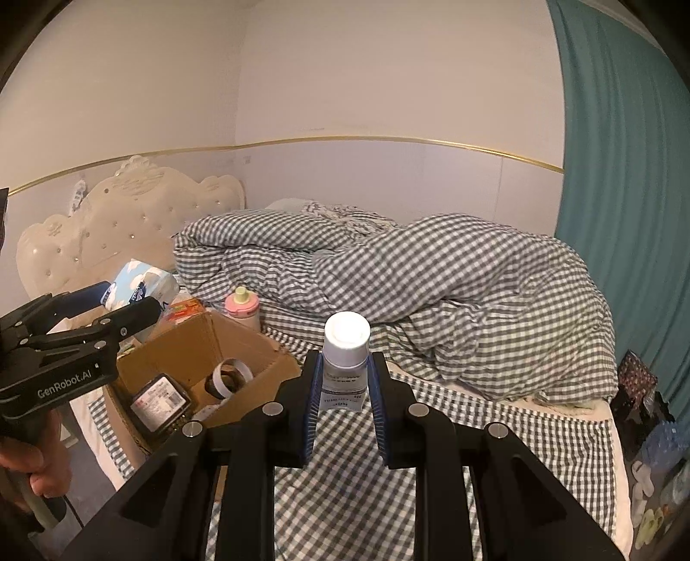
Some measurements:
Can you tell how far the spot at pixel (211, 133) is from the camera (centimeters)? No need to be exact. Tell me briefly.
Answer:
Approximately 145 centimetres.
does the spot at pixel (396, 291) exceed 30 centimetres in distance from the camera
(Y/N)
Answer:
Y.
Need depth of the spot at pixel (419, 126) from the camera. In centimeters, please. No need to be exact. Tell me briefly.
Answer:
About 112 centimetres from the camera.
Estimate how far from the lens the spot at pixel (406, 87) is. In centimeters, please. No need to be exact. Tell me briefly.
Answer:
106 centimetres or so.
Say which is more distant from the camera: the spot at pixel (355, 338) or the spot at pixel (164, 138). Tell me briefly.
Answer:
The spot at pixel (164, 138), by depth.
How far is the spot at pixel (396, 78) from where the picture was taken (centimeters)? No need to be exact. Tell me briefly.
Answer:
106 centimetres from the camera.
